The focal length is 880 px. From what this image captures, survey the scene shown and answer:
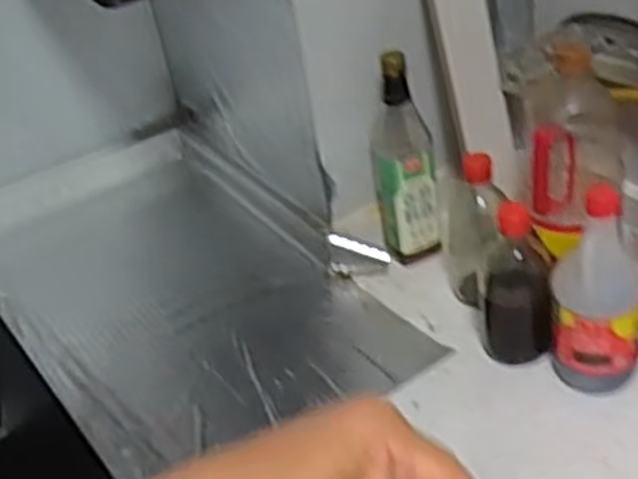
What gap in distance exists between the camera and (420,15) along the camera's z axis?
3.352 feet

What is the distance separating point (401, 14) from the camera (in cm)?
101.5

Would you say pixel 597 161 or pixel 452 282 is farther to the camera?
pixel 452 282

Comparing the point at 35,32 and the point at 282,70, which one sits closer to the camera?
the point at 282,70

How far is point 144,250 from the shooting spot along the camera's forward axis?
1.310 metres

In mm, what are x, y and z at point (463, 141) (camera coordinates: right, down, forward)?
(168, -114, 1005)

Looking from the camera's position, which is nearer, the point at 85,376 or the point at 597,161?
the point at 597,161

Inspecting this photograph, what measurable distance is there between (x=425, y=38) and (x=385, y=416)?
2.618 feet

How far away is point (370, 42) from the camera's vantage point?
100.7 cm

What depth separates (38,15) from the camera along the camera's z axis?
1247 mm

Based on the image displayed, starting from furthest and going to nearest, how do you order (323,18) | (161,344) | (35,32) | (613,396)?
1. (35,32)
2. (161,344)
3. (323,18)
4. (613,396)

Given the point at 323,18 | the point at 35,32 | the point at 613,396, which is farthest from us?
the point at 35,32

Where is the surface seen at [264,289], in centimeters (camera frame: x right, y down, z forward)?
(-6.3, 6.1, 110.8)

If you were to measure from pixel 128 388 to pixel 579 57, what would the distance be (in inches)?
23.39

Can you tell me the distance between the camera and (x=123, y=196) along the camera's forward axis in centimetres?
137.4

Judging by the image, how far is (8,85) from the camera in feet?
4.151

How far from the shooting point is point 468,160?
928 mm

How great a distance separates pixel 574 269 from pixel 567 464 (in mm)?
184

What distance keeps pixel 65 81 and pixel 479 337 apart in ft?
2.317

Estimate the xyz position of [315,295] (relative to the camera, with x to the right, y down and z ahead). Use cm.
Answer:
(-0.1, 6.7, 107.2)

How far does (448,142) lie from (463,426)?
37.2 centimetres

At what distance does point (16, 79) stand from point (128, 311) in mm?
373

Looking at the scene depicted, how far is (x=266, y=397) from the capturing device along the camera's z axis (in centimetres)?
94.2
